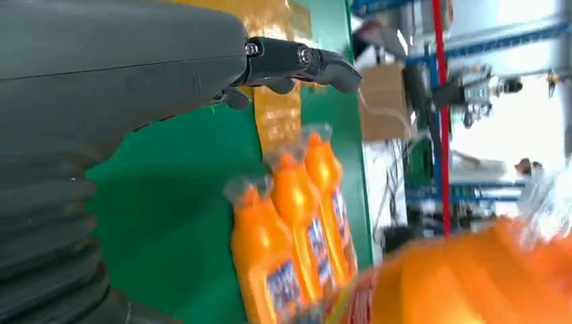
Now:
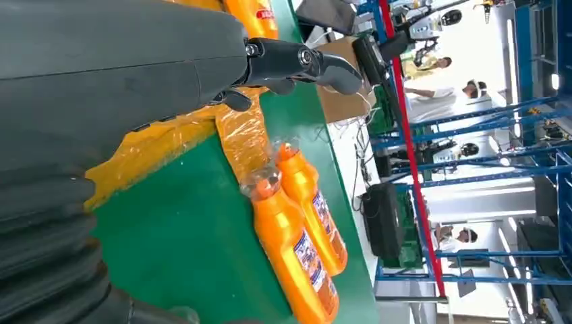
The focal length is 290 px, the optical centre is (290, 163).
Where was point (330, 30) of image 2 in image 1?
[381, 50]
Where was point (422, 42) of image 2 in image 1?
[476, 106]
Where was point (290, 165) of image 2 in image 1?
[316, 153]
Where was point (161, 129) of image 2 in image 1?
hidden
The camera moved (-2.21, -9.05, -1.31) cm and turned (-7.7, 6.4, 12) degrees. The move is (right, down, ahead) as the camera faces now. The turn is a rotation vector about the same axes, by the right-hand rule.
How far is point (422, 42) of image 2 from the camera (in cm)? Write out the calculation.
Match in image 1: (476, 106)
Lens distortion: small
Corrected for the turn = (476, 106) rotated by (7.7, -6.4, -12) degrees = (421, 35)
Shift in y = 35 - 42 = -7 px, too small to triangulate
Depth by eye ≈ 383.3 cm
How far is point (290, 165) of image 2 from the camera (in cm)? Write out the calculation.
Match in image 1: (316, 153)
Lens distortion: small
Corrected for the turn = (316, 153) rotated by (7.7, -6.4, -12) degrees = (277, 112)
Shift in y = 112 - 165 = -53 px
Pixels from centre = 112 - 163 = -51 px
Depth = (focal length × move down - pixels from centre × move ahead) / shift = (290 × (-9.05) - (-51) × (-1.31)) / (-53) = (-2624.5 - 66.81) / (-53) = -2691.31 / (-53) = 50.8 cm
